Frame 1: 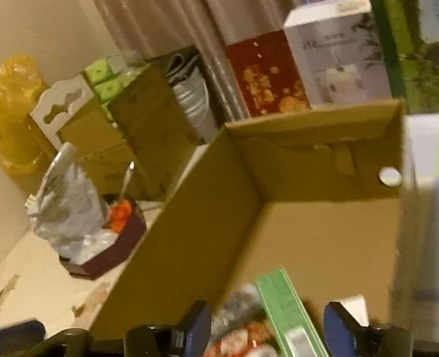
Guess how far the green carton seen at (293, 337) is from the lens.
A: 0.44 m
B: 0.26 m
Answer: B
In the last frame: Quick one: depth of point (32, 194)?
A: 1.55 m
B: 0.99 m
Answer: A
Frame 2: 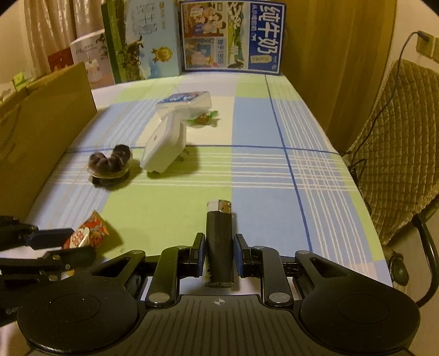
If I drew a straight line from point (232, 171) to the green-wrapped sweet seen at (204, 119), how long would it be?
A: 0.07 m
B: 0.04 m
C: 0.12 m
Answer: C
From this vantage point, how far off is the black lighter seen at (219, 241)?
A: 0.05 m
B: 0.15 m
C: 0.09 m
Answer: B
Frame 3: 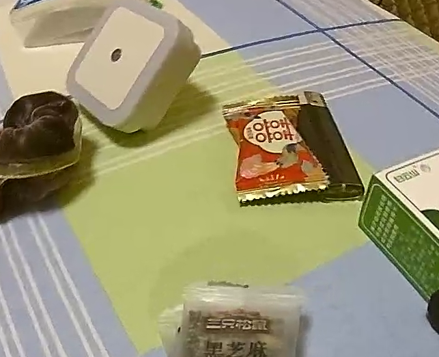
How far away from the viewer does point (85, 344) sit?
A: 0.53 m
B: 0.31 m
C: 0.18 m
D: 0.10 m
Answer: C
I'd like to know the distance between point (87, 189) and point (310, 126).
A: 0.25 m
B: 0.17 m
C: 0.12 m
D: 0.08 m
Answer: C
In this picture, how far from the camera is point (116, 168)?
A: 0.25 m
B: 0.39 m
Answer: A
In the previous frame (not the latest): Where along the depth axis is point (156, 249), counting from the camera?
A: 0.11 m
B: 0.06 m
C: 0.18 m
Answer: C
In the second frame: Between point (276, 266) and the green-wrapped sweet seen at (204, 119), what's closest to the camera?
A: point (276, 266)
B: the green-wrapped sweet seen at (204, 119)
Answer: A
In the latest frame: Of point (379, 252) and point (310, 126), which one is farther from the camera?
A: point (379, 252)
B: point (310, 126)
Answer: B
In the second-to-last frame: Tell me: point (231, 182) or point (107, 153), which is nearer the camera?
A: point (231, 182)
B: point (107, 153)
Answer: A
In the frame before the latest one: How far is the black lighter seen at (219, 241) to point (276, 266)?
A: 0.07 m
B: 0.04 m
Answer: A
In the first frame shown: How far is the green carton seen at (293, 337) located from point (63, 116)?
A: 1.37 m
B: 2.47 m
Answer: A
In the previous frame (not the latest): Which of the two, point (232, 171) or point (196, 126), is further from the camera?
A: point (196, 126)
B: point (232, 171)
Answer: A
